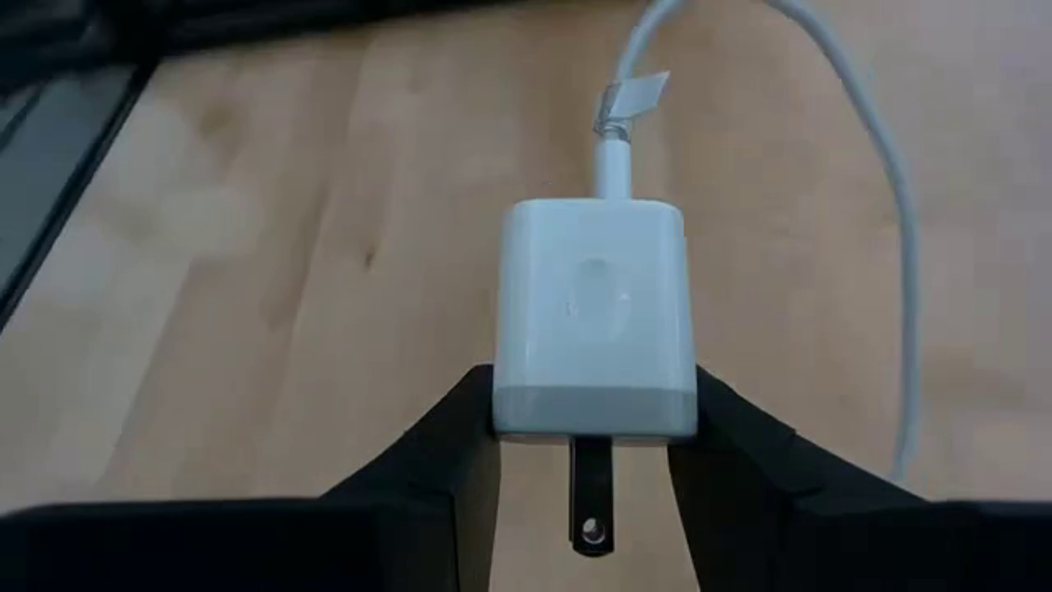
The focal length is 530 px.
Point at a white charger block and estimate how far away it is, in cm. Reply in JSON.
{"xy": [594, 372], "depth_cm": 8.1}
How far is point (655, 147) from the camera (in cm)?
32.2
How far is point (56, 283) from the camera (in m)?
0.351
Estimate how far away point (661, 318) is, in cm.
8.4
